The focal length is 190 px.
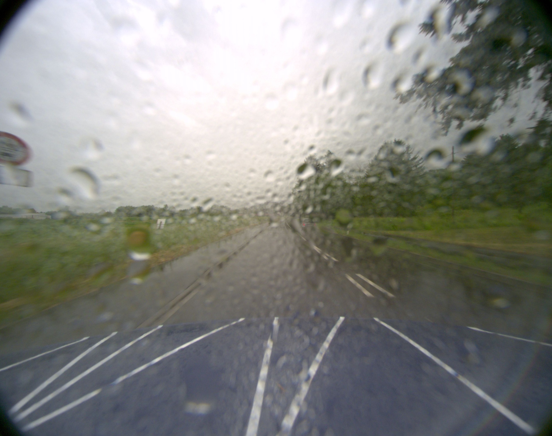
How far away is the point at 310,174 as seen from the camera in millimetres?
58621

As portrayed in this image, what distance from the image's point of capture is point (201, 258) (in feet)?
25.3

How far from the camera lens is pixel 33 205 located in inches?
145

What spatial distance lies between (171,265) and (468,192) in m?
74.1

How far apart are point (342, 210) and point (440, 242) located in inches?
1414

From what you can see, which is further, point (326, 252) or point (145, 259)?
point (326, 252)

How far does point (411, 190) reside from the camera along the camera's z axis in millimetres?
46516

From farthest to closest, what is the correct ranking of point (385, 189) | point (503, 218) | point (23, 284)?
point (385, 189), point (503, 218), point (23, 284)

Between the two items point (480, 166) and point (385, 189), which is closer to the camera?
point (385, 189)

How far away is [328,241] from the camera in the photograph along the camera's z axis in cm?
1275

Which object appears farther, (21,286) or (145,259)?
(145,259)

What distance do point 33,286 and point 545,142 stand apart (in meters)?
17.4

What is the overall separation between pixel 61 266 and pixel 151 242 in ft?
10.5

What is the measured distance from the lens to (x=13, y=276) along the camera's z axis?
3.77 meters

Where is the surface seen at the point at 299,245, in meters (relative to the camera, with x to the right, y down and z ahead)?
(1.22, 1.41, 10.79)

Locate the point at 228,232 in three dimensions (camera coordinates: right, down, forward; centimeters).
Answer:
(-436, 112, 1723)

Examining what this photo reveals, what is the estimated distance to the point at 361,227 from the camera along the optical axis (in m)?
23.5

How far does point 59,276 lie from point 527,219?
48265 mm

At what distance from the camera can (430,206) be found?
199ft

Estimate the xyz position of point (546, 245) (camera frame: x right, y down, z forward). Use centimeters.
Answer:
(1560, 148, 1121)

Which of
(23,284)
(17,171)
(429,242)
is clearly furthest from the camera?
(429,242)

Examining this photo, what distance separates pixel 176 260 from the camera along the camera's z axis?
7316 mm

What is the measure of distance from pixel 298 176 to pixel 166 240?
57.8 meters
